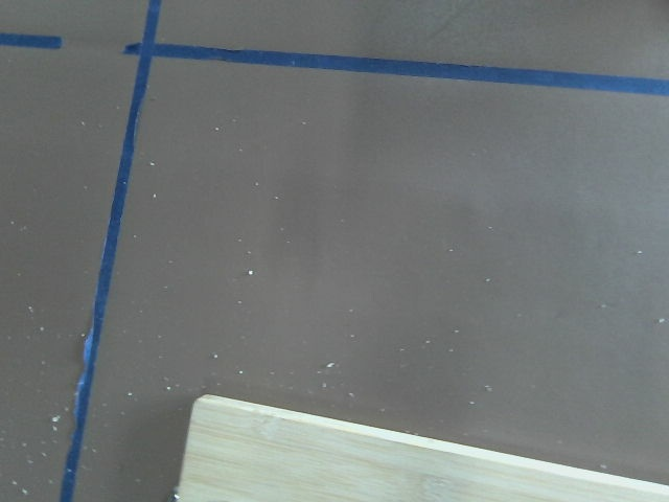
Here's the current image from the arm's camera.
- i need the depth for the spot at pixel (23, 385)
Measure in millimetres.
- 359 millimetres
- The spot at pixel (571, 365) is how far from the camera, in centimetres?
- 30.2 centimetres
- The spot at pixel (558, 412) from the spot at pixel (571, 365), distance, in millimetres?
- 30 millimetres
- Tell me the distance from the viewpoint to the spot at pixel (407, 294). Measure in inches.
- 12.6 inches
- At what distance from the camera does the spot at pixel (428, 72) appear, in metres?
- 0.329 metres
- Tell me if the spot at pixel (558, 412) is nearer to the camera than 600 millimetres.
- yes
